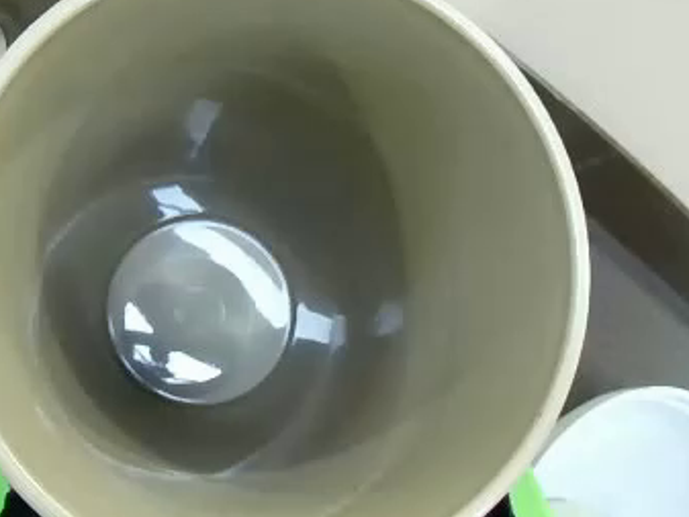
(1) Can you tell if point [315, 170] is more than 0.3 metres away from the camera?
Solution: No
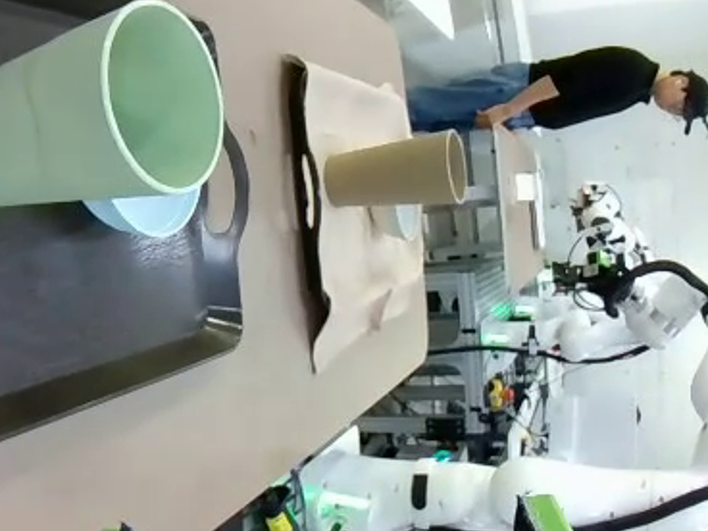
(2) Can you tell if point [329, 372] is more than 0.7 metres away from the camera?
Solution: Yes
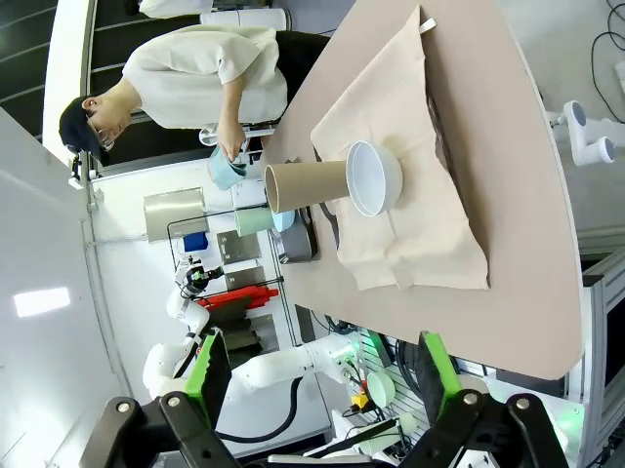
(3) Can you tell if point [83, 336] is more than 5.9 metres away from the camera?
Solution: No
